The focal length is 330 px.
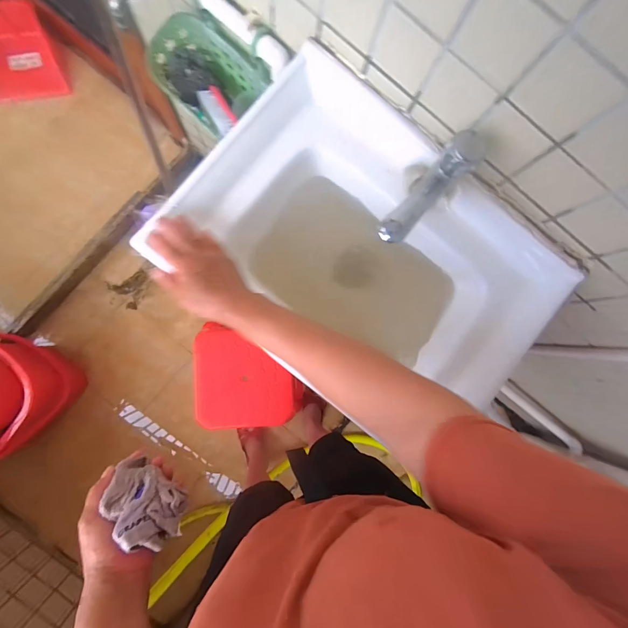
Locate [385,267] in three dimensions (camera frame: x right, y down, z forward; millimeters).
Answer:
(120, -78, 549)

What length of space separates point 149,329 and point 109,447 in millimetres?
430

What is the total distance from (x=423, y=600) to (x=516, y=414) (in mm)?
1340

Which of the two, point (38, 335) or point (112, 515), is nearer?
point (112, 515)

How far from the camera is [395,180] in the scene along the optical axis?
0.496m

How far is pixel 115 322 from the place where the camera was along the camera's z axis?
115.5cm

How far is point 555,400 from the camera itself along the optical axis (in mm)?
880

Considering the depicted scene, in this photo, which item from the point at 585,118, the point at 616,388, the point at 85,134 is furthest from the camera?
the point at 85,134

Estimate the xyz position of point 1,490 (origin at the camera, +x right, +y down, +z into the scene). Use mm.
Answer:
(-979, 554, 1019)

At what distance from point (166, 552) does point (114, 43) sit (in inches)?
51.94

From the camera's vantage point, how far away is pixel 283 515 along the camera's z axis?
32.1 cm

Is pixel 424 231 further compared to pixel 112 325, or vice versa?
pixel 112 325

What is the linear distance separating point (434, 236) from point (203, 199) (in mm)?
343

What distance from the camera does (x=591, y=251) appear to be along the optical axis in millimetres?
429

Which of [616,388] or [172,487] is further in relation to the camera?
[616,388]

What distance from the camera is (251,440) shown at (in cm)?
111.9

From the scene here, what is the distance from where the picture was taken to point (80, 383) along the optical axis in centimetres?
112.3

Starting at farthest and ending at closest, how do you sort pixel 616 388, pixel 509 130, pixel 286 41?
pixel 616 388
pixel 286 41
pixel 509 130

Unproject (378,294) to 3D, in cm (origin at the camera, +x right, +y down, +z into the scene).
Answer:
(11.1, -3.4, 56.3)

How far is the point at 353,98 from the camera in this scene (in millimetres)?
461

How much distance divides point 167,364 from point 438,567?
45.83 inches

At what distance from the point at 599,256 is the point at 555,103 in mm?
220

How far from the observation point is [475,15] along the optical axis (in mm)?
302
